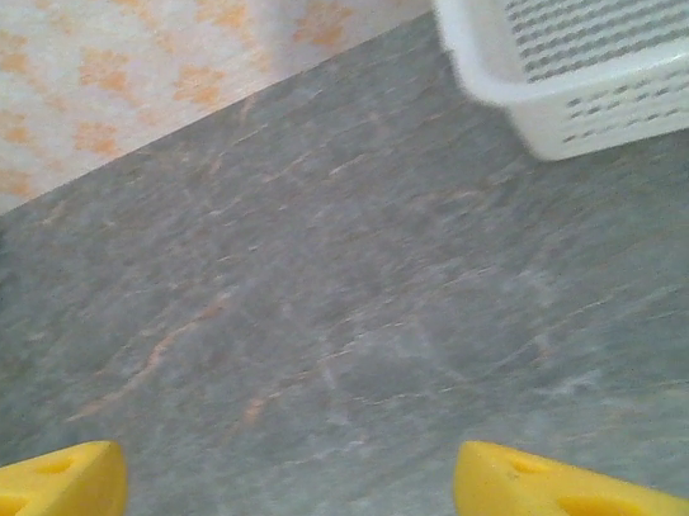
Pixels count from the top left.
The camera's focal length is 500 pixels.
Give the sideways, vertical and forward/back distances from the fingertips to the basket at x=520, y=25.
right by 18.7 centimetres; up by 8.2 centimetres; forward by 37.6 centimetres
